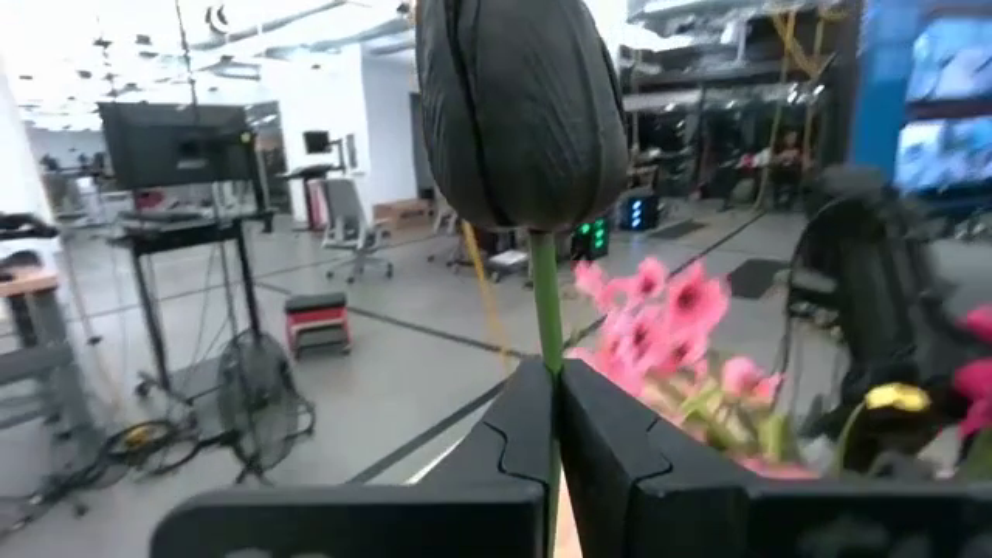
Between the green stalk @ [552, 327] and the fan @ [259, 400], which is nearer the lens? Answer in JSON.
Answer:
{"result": "green stalk"}
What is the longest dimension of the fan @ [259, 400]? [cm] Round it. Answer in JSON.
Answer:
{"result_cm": 55}
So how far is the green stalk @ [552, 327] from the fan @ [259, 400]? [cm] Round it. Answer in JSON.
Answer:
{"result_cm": 218}
